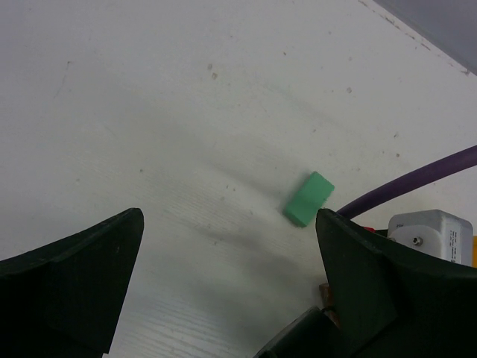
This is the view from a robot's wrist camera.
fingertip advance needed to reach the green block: 10.9 cm
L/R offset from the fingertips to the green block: right 7.3 cm
